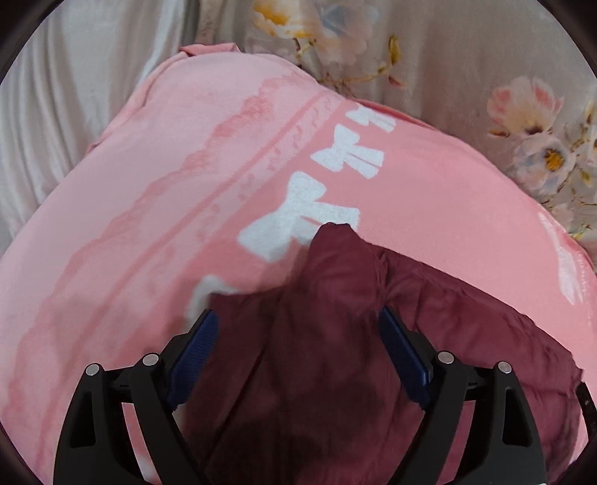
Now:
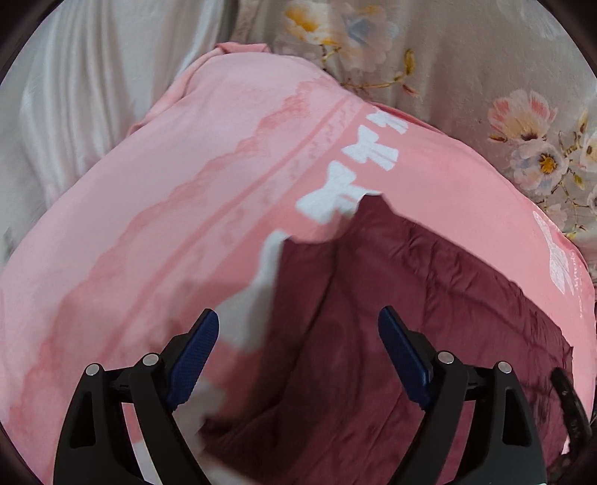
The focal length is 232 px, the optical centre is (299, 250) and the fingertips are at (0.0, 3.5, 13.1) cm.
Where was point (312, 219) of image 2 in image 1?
[260, 256]
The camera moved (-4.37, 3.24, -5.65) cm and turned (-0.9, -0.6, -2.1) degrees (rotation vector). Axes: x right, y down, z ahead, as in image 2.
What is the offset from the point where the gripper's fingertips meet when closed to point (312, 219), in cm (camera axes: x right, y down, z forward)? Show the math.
In image 1: (260, 256)
Lens distortion: small
Without the rotation = (260, 256) rotated by (0.9, 0.6, 2.1) degrees = (262, 251)
Shift in x = 262 - 312 = -50 px
Pixels from centre = 262 - 299 = -37 px
Depth = (focal length × move right - pixels from centre × move ahead) / shift = (232 × (-4.37) - (-37) × (-5.65)) / (-50) = (-1013.84 - 209.05) / (-50) = -1222.89 / (-50) = 24.5 cm
Right of the camera = (x - centre x) × depth / focal length = (312 - 299) × 24.5 / 232 = 1.4 cm
Down from the camera = (y - centre y) × depth / focal length = (219 - 250) × 24.5 / 232 = -3.3 cm
From the fingertips = (right, down, depth) - fingertips = (1.4, -3.3, 24.5) - (0.0, 3.5, 13.1) = (1.4, -6.8, 11.4) cm
Between the fingers? no
